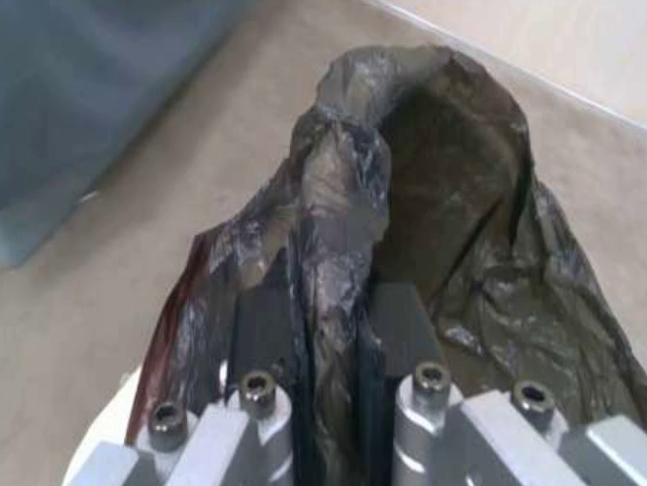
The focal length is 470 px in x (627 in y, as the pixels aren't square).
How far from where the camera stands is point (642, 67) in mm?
899

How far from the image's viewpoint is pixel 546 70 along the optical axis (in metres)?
0.962

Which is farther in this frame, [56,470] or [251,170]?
[251,170]

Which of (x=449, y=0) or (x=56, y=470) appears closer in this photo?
(x=56, y=470)

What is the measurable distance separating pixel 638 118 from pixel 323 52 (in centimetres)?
60.8

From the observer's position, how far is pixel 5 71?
31.0 cm

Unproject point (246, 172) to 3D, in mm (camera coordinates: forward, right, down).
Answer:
(656, -109, -74)

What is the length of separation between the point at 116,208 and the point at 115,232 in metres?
0.031

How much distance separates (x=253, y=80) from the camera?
76.7 centimetres

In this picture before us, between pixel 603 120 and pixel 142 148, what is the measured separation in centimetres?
84.0

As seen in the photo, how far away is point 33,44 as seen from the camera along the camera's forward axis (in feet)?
1.074

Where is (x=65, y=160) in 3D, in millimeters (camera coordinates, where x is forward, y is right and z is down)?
(387, -223, -53)

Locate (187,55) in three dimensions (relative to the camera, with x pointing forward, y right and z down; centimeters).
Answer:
(53.7, -15.8, -16.3)

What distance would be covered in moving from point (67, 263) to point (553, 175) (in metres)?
0.750

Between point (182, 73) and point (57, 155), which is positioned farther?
point (182, 73)

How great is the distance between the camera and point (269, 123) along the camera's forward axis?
721 mm

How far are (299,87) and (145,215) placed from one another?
0.325 meters

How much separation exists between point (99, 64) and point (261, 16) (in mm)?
519

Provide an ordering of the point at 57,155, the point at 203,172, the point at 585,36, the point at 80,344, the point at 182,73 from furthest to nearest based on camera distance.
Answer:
the point at 585,36 > the point at 203,172 > the point at 182,73 > the point at 80,344 > the point at 57,155

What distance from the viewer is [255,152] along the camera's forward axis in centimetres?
68.1

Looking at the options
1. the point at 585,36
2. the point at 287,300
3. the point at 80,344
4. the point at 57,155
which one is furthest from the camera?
the point at 585,36

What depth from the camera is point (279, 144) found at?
0.702 metres

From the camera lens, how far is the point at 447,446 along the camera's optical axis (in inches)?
3.65
